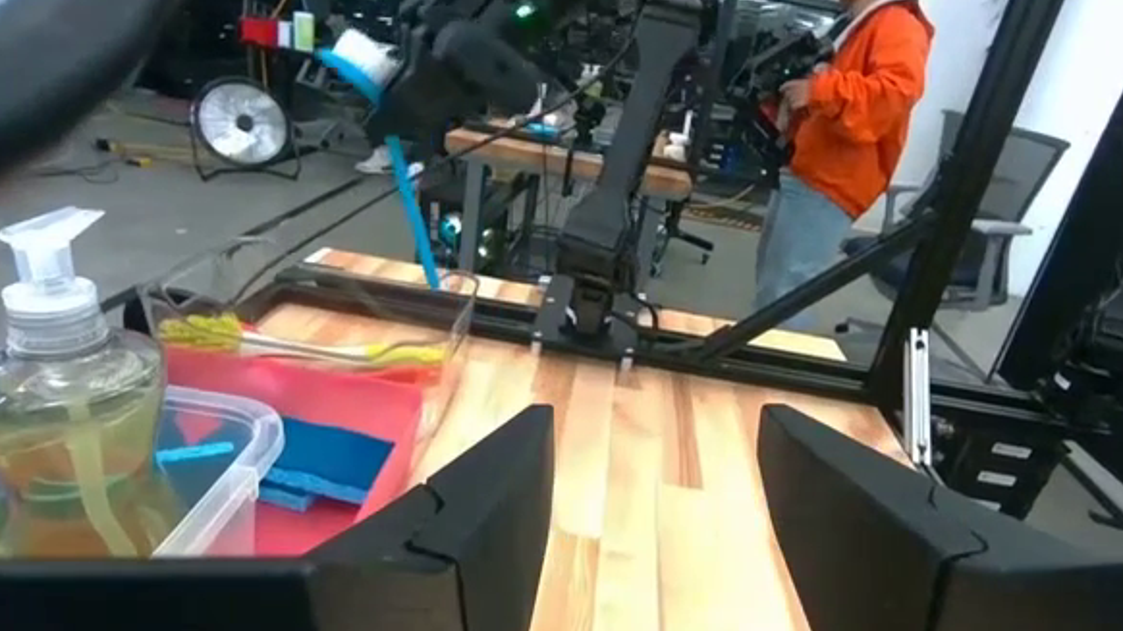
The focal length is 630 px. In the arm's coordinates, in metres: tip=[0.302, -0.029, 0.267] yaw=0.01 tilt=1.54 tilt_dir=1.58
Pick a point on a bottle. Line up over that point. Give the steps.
Bottle: at (74, 379)
Spot straight below the gripper: below the image
Offset right in the image: about -0.204 m
Offset up in the image: about 0.114 m
Image right, in the arm's axes = (cos(yaw), sin(yaw)) = (cos(0.01), sin(0.01)) = (1.000, 0.010)
Image up, in the arm's axes = (-sin(yaw), cos(yaw)) = (-0.010, 1.000)
Move = offset right * image right + offset up * image up = -0.204 * (1.000, 0.010) + 0.114 * (-0.010, 1.000) = (-0.205, 0.112) m
Goal = tip + move = (0.302, -0.029) + (-0.205, 0.112) = (0.097, 0.083) m
Distance to move = sqrt((-0.205)^2 + 0.112^2) = 0.234 m
Lined up to begin with (within 0.02 m)? 0.234 >= 0.02, so no
